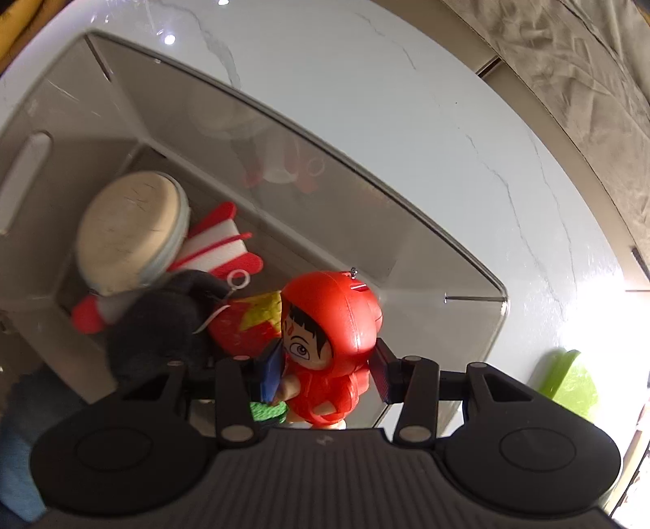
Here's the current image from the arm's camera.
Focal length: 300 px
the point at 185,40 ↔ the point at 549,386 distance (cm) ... 65
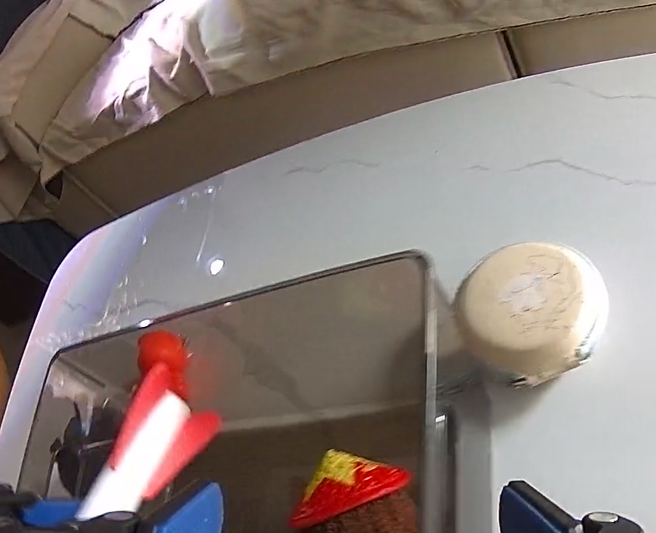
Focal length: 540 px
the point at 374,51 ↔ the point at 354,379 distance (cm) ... 74
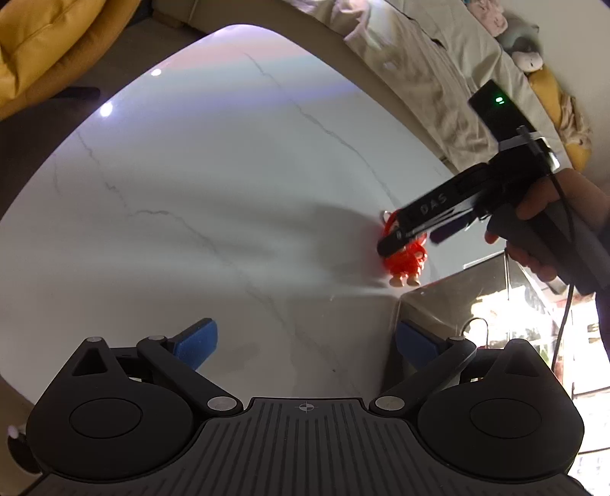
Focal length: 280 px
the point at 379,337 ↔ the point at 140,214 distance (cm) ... 27
